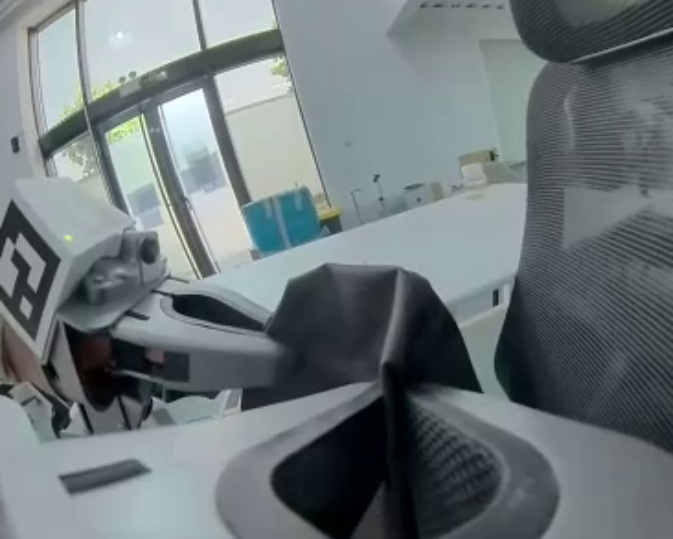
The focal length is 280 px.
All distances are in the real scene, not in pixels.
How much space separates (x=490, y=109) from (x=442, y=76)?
30.19 inches

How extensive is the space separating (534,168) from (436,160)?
121.82 inches

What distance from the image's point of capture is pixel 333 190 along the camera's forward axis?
3.05 m

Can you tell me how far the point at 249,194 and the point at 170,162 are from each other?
99.8 cm

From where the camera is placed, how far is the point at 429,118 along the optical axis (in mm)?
2788

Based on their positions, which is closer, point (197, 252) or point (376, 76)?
point (376, 76)

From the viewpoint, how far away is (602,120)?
14.6cm

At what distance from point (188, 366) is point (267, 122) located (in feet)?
10.96

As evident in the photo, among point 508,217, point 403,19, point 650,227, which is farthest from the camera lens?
point 403,19

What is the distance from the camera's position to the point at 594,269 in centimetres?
18.4

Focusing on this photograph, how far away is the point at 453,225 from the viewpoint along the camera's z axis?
0.60 metres

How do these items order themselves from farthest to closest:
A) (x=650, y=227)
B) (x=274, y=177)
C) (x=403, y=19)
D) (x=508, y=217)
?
(x=274, y=177) > (x=403, y=19) > (x=508, y=217) > (x=650, y=227)

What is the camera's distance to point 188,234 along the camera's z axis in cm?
324.8

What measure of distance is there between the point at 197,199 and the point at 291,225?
5.565 ft

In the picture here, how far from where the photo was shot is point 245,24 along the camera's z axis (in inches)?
96.52

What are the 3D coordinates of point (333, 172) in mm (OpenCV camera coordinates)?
(-55, -1069, 2980)

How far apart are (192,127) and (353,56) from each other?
1.98 m

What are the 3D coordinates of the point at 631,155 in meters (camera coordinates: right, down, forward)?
(0.223, -0.086, 0.126)

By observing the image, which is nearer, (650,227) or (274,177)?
(650,227)

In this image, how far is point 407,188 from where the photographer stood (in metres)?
2.74

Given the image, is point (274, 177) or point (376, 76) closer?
point (376, 76)

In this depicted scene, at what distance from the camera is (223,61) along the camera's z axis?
258.9cm

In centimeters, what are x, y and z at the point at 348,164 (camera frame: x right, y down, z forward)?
(10.4, -115.3, 295.2)
